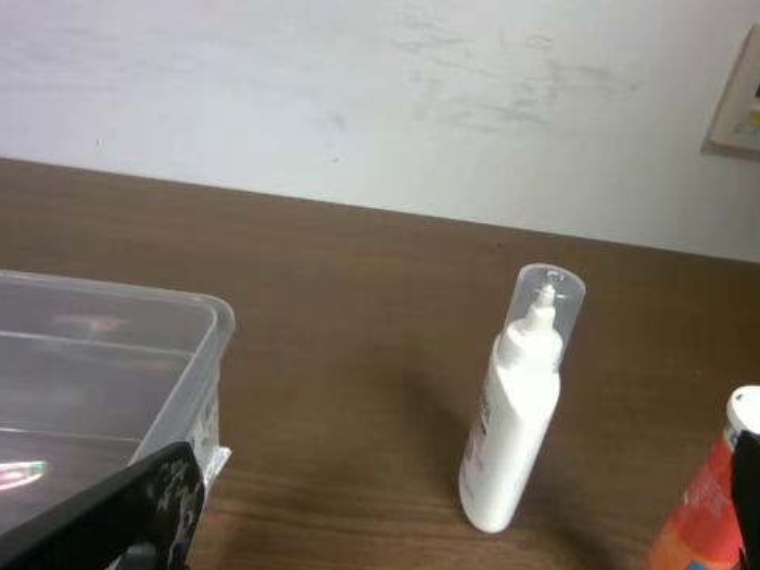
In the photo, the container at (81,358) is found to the left of the gripper.
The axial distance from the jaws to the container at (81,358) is 0.150 m.
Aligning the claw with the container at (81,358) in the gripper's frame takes 0.189 m left and 0.074 m down.
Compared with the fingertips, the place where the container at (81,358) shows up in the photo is higher.
